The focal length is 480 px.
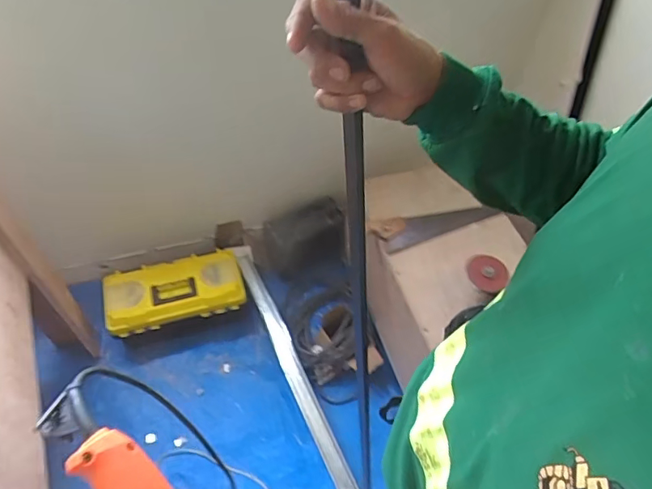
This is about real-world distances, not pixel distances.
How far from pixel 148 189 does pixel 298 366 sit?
740 mm

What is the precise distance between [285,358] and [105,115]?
0.862 m

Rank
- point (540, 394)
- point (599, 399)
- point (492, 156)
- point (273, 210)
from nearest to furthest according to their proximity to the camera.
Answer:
point (599, 399) < point (540, 394) < point (492, 156) < point (273, 210)

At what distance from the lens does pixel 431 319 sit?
3.737 ft

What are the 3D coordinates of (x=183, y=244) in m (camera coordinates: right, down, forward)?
(-0.489, -0.001, 1.659)

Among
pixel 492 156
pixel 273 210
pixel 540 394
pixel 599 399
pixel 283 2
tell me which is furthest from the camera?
pixel 273 210

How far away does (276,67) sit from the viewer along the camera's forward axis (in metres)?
1.326

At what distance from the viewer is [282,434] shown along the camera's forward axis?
139.0 centimetres

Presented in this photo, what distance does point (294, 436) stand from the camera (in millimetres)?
1389

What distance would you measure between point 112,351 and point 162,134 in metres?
0.658

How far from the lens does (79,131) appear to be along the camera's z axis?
1.334m

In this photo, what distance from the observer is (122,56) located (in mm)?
1160

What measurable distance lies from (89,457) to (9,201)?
1.297 metres

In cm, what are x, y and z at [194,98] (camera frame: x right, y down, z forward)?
(-36.4, -40.4, 134.2)

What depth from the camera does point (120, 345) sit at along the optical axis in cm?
144.3

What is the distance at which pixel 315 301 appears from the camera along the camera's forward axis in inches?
62.69

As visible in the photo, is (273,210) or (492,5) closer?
(492,5)

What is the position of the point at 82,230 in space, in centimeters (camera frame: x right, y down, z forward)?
(-76.8, -4.5, 152.6)

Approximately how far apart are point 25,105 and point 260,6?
654 millimetres

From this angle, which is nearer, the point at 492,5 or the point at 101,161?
the point at 492,5

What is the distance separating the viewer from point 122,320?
4.517 feet

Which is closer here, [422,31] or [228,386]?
[422,31]

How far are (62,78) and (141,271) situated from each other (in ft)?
1.854
